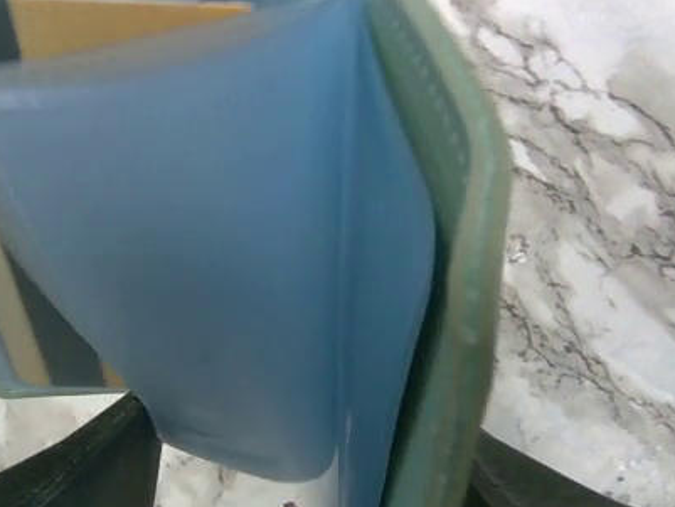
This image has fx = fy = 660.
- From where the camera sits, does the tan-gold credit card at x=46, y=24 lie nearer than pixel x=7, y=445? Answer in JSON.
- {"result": true}
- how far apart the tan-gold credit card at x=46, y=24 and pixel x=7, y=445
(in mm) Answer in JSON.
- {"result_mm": 275}
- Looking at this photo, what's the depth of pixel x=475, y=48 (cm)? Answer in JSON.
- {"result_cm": 28.6}
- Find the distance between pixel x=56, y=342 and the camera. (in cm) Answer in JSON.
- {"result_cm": 13.3}
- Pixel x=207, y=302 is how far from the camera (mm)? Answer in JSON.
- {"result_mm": 112}
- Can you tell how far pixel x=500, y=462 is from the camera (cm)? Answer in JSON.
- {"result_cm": 9.5}
